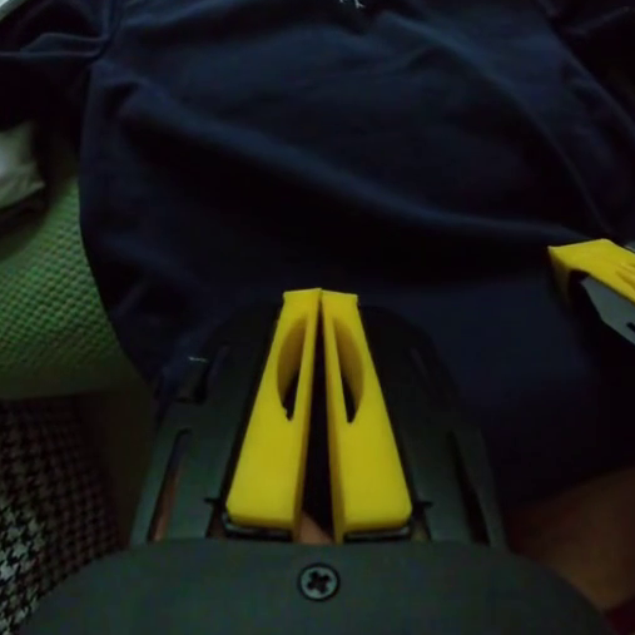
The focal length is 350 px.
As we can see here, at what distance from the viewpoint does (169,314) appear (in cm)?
17.6

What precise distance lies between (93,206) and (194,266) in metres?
0.071

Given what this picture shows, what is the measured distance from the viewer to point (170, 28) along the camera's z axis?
0.188m

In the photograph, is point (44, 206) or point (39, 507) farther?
point (39, 507)

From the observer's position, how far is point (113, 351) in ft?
0.669

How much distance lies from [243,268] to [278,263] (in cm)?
1.8

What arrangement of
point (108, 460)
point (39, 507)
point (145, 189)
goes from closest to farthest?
point (145, 189) → point (39, 507) → point (108, 460)

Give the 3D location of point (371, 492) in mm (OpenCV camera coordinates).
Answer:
(11, 35, 65)

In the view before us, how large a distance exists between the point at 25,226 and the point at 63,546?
0.466 meters

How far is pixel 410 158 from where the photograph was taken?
0.184 metres

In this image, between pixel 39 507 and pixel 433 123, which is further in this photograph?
pixel 39 507

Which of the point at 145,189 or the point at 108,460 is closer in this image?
the point at 145,189

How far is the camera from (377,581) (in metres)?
0.046

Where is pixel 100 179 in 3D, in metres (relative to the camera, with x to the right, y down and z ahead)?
(-0.123, -0.077, 0.168)

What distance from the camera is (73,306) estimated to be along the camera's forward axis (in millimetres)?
186

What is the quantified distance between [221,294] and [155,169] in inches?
3.21

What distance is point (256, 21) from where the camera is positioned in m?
0.194

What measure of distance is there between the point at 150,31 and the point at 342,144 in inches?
6.81

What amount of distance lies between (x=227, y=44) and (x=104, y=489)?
0.645m

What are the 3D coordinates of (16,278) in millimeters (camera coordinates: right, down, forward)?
(-196, -25, 179)

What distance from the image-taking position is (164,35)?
18.8cm

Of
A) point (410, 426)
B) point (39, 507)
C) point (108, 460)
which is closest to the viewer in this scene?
point (410, 426)

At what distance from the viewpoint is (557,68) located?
0.192 meters
